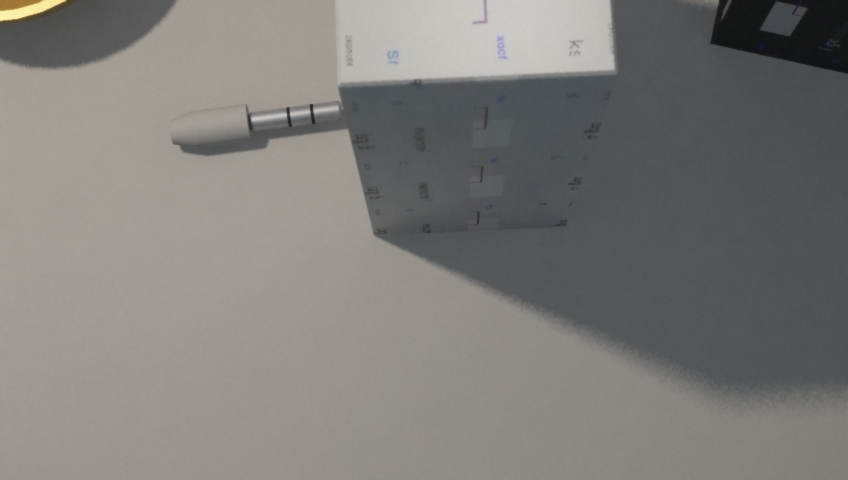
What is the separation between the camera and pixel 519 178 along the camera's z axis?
0.445 meters

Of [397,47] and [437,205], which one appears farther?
[437,205]

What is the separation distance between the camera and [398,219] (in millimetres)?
492

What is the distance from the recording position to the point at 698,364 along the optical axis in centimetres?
50.5

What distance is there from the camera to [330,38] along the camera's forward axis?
0.528 m

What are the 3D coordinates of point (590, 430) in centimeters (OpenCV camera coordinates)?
(5.2, 5.9, 50.2)

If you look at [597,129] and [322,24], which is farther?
[322,24]

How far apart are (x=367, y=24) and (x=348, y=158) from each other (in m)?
0.168

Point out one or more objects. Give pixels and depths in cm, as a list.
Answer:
- plug (244, 123): 51.1 cm

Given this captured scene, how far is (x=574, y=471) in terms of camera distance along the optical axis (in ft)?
1.639

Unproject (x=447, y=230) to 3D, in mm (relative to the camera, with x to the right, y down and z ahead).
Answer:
(7, -3, 511)

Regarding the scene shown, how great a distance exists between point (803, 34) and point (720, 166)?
50mm

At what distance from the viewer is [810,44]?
1.653ft

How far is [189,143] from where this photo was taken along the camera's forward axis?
51.3 cm

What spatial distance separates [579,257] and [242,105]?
4.62 inches

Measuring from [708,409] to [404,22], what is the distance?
202 mm

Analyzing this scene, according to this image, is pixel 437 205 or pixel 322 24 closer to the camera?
pixel 437 205

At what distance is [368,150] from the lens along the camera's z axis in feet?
1.336
